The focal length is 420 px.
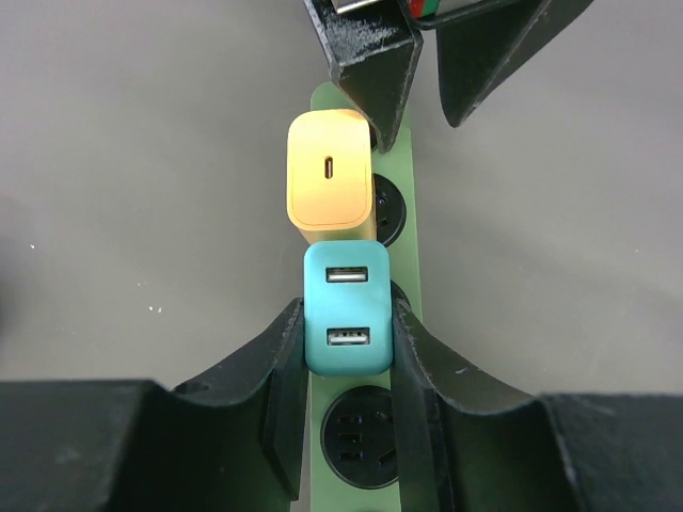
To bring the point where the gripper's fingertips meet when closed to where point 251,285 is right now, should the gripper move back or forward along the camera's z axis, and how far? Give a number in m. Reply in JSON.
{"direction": "forward", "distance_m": 0.060}

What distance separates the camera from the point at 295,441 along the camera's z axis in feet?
0.376

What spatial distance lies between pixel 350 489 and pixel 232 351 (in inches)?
3.31

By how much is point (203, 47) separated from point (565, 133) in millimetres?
209

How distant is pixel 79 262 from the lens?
22.5 centimetres

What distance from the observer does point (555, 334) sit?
0.606 feet

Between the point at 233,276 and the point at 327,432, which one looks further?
the point at 233,276

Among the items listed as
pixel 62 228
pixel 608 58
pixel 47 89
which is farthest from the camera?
pixel 47 89

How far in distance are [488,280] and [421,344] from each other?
105mm

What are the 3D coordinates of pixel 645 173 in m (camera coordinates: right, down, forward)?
(0.141, -0.040, 0.195)

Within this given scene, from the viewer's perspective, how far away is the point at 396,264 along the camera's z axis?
170 millimetres

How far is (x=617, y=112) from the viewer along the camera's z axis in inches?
8.03

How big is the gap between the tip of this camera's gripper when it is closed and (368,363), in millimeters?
27

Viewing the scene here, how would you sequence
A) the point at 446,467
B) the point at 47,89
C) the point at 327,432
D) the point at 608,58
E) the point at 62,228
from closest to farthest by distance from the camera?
1. the point at 446,467
2. the point at 327,432
3. the point at 608,58
4. the point at 62,228
5. the point at 47,89

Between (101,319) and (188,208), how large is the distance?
73 millimetres

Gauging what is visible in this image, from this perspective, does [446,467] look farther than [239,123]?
No

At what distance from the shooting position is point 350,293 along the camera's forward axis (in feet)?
0.426

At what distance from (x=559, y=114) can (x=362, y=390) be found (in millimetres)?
166

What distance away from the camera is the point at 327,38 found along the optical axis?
3.96 inches

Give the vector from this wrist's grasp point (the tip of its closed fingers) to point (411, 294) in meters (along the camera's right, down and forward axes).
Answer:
(0.025, -0.004, 0.019)

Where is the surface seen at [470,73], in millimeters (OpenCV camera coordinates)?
(44, -66, 149)

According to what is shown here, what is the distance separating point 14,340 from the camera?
219mm

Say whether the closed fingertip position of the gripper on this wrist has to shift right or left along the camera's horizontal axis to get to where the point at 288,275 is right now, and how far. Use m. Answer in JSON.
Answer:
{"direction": "left", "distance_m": 0.030}

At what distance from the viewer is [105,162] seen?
0.779 feet

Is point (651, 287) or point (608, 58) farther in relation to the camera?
point (608, 58)

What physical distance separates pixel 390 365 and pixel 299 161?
7.2 centimetres

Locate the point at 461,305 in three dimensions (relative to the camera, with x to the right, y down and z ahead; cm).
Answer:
(5.3, 2.3, 19.3)
